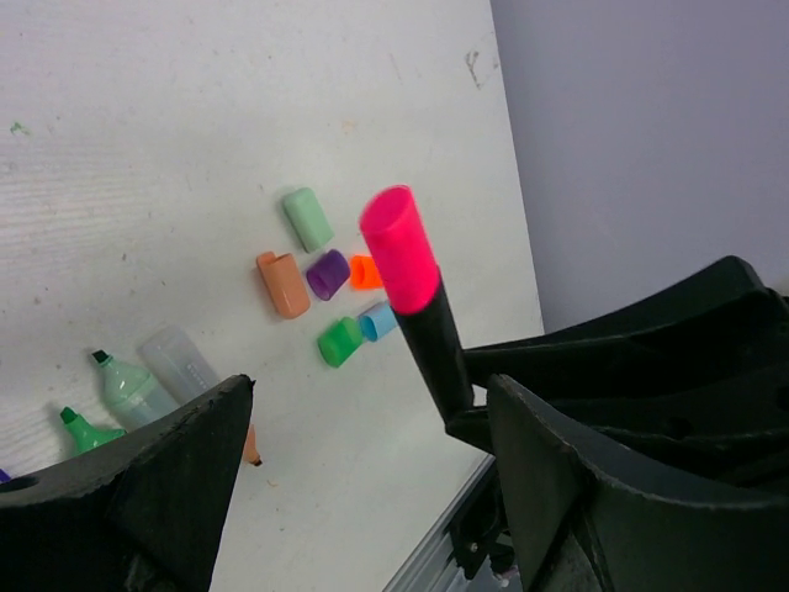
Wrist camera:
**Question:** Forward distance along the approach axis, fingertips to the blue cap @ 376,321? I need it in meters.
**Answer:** 0.162 meters.

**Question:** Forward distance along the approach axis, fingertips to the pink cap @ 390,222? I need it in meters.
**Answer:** 0.028 meters.

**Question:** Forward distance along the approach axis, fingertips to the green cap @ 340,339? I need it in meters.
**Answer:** 0.132 meters.

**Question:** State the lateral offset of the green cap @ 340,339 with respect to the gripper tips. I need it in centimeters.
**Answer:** 3.6 centimeters to the left.

